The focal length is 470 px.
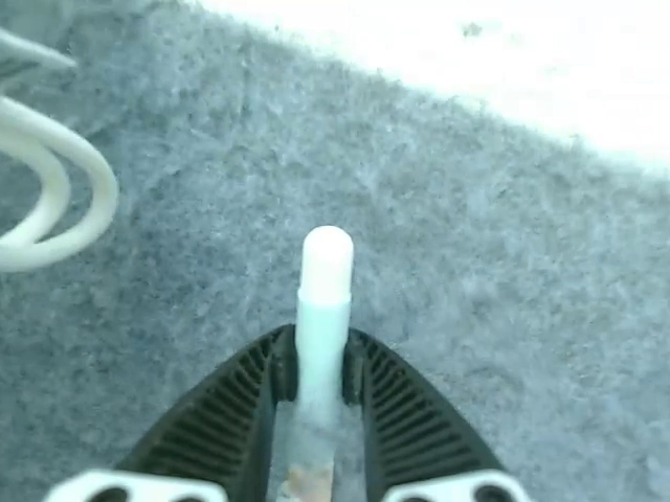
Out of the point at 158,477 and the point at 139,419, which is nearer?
the point at 158,477

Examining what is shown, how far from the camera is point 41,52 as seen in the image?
14.2cm

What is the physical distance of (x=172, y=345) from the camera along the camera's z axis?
15.7 centimetres

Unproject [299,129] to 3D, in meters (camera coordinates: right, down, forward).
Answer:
(-0.014, -0.037, 0.143)

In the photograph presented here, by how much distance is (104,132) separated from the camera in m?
0.146

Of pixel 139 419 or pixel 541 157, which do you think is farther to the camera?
pixel 139 419

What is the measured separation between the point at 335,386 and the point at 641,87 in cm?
12.2

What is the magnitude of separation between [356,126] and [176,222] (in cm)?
6.4

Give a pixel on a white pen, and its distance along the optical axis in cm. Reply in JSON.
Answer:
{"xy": [322, 294], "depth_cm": 11.5}

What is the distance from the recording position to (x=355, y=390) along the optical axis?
115 mm

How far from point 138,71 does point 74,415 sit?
11.7 centimetres

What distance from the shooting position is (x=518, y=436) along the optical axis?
158mm

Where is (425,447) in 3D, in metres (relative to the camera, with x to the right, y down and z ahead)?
(0.014, 0.036, 0.086)

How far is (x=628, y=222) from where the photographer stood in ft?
0.473

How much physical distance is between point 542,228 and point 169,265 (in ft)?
0.388

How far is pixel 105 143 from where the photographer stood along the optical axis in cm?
14.6

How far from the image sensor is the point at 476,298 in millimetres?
150

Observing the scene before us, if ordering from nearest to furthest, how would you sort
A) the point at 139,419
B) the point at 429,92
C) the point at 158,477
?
the point at 158,477 < the point at 429,92 < the point at 139,419
